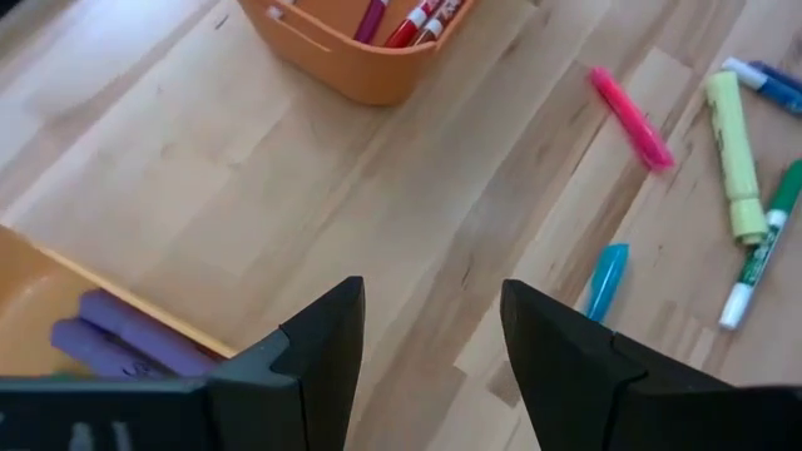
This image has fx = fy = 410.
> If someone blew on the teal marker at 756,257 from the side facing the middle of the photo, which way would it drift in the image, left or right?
Right.
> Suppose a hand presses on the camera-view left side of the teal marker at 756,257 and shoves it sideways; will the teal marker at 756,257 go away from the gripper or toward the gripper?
Away from the gripper.
